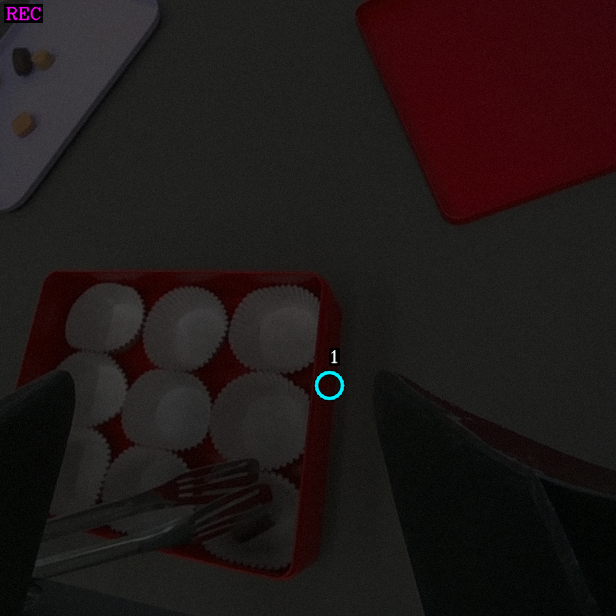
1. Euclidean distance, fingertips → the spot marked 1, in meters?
about 0.228 m
